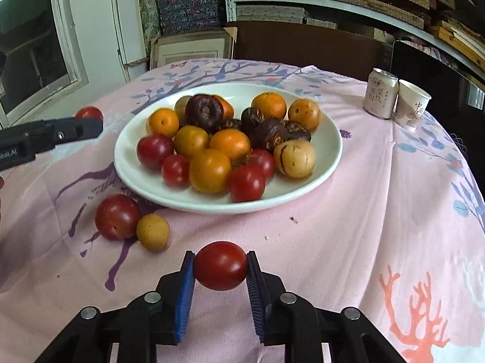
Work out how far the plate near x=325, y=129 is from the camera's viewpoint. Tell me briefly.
In this image, the depth of the plate near x=325, y=129 is roughly 222mm.
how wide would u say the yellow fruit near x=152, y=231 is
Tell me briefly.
Width-wise, the yellow fruit near x=152, y=231 comes in at 26mm.
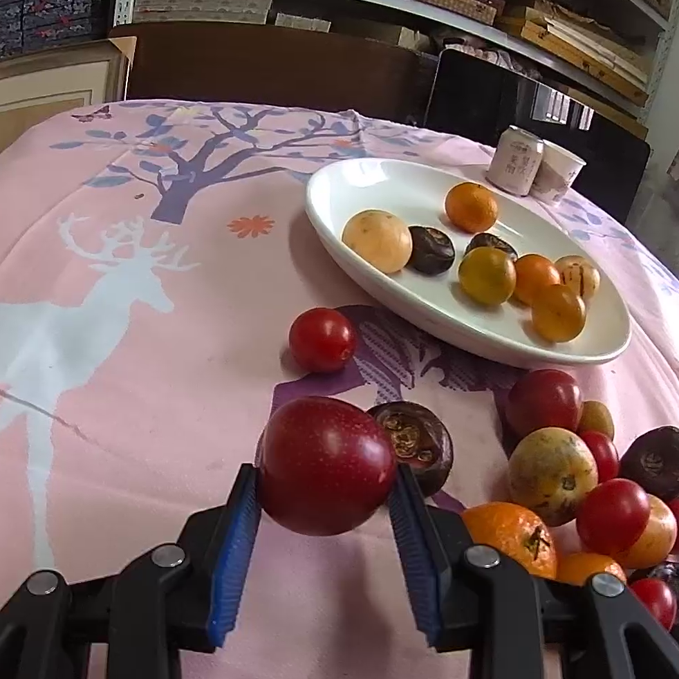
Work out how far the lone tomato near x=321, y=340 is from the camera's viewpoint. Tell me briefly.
In this image, the depth of the lone tomato near x=321, y=340 is roughly 186mm.
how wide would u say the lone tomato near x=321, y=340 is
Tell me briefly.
Width-wise, the lone tomato near x=321, y=340 comes in at 32mm.
